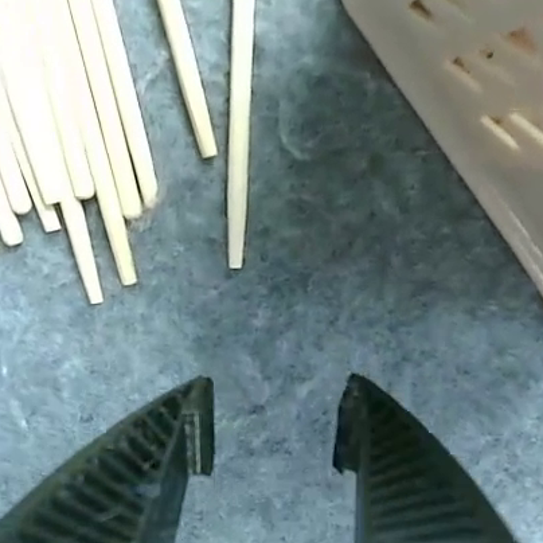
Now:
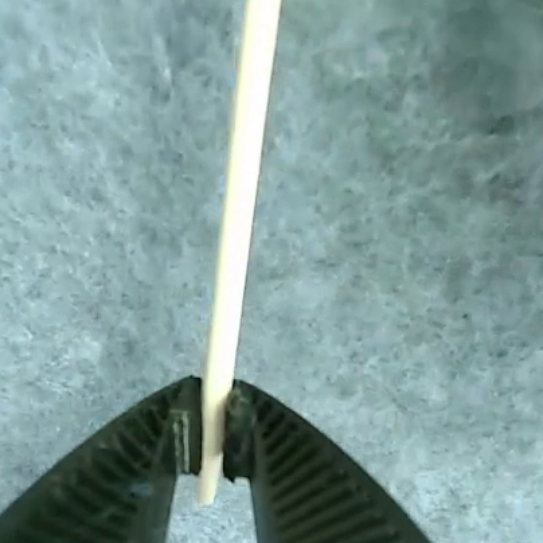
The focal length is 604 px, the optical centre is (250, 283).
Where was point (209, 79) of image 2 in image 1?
[51, 418]
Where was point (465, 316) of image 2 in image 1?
[281, 536]
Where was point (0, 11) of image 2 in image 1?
out of view
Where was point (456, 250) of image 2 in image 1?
[257, 491]
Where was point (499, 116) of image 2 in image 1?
[253, 399]
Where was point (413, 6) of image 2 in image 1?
[174, 348]
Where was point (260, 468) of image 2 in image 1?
on the gripper
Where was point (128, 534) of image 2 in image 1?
on the gripper
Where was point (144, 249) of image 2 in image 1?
hidden
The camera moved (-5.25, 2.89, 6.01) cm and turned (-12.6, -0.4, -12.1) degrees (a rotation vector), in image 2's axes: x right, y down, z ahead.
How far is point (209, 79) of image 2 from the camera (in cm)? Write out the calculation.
Same point in image 1: (51, 418)
Lens distortion: small
Corrected for the turn = (51, 418) rotated by (12.6, 0.4, 12.1) degrees = (49, 241)
Disparity in y = 241 − 79 = 162 px
Pixels from centre = 241 − 283 = -42 px
Depth = (focal length × move down − pixels from centre × move ahead) / disparity = (604 × 2.89 − (-42) × 6.01) / 162 = (1745.56 − (-252.42)) / 162 = 1997.98 / 162 = 12.3 cm
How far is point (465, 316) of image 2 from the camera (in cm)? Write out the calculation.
Same point in image 1: (281, 536)
Lens distortion: small
Corrected for the turn = (281, 536) rotated by (12.6, 0.4, 12.1) degrees = (246, 393)
Disparity in x = 246 − 465 = -219 px
Pixels from centre = 246 − 250 = -4 px
Depth = (focal length × move right − pixels from centre × move ahead) / disparity = (604 × (-5.25) − (-4) × 6.01) / (-219) = (-3171 − (-24.04)) / (-219) = -3146.96 / (-219) = 14.4 cm
